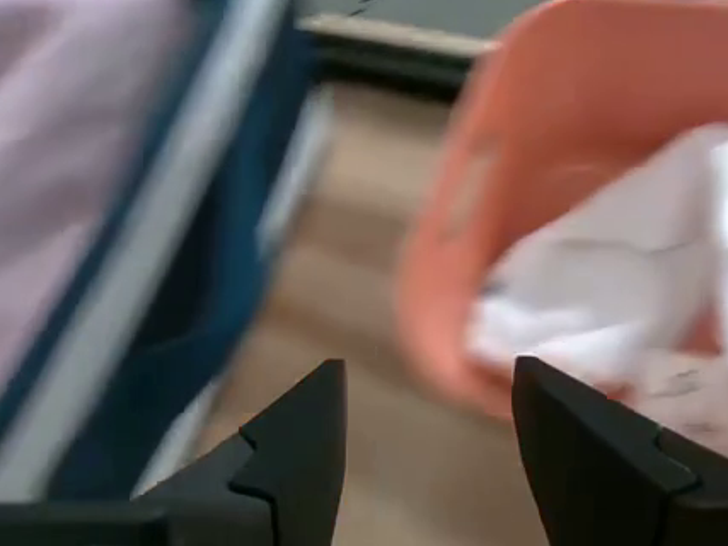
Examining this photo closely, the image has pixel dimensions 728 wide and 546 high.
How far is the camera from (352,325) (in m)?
0.247

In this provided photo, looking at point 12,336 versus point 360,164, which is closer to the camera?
point 12,336

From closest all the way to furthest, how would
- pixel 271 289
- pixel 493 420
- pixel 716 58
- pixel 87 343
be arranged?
pixel 87 343, pixel 716 58, pixel 493 420, pixel 271 289

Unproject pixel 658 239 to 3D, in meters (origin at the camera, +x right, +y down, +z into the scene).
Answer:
(0.106, -0.012, 0.194)

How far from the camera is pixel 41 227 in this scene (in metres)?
0.172

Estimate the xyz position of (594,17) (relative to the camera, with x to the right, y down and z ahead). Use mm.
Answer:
(78, -86, 184)

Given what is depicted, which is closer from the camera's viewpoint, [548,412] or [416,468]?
[548,412]

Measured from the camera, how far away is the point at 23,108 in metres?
0.167

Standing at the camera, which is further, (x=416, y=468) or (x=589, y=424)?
(x=416, y=468)

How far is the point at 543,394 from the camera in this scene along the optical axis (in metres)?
0.087

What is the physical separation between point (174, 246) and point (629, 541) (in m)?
0.134

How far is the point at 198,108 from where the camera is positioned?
0.163 metres

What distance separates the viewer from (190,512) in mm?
38

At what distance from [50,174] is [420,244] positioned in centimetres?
11.6

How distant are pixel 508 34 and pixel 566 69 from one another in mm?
29

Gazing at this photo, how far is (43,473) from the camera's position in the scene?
5.46 inches

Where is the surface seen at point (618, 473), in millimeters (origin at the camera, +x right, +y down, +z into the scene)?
(31, 24, 65)

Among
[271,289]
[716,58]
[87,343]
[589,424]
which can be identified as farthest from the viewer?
[271,289]

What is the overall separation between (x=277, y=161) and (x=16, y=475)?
0.488ft

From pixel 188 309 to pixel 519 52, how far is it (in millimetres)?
139

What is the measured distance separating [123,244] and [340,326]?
12.0cm

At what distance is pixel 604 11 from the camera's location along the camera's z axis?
0.182 metres

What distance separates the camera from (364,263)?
0.848 feet
